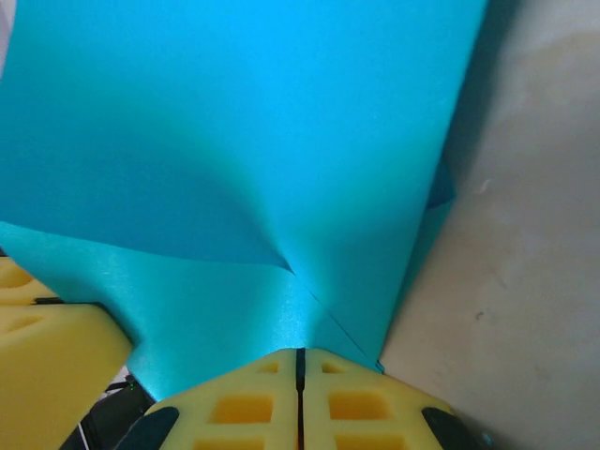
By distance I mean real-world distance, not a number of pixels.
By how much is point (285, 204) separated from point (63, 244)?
0.06 metres

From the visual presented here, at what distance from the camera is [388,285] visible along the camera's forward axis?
0.07 meters

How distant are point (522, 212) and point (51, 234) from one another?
10.5 cm

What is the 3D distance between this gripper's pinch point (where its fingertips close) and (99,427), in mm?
447

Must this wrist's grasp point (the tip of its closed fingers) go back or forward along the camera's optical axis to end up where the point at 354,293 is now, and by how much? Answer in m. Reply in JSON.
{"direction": "back", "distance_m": 0.020}

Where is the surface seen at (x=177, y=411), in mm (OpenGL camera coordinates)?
(-21, -31, -63)

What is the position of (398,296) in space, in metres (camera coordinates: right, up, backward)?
(0.017, -0.012, -0.065)

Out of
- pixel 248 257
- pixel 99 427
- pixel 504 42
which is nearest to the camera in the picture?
pixel 504 42

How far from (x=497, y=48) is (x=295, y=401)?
6.1 centimetres

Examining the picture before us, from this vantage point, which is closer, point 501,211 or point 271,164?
point 501,211

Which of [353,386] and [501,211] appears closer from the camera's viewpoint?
[501,211]

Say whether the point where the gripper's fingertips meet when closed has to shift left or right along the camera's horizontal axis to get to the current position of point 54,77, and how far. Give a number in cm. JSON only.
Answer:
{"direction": "left", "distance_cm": 5.8}

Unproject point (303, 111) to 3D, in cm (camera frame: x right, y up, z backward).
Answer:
(0.1, 2.0, -6.4)

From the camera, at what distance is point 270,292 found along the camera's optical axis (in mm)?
91

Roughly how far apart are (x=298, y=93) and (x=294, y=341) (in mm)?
61

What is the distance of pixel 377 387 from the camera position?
0.229ft

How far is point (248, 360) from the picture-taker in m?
0.11

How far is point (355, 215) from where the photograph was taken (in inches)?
2.57

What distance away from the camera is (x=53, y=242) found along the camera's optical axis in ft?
0.32

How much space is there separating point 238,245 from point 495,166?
59 millimetres

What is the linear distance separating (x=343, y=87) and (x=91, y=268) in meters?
0.08

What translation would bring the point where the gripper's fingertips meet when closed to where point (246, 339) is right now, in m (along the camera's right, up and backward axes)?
(-0.016, 0.004, -0.011)

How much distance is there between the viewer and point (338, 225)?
0.07 m

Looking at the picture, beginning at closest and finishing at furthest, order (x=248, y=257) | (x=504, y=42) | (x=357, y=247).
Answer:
(x=504, y=42) < (x=357, y=247) < (x=248, y=257)

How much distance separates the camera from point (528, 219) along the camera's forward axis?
0.04m

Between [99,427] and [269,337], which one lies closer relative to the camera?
[269,337]

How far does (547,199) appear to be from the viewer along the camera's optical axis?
41 mm
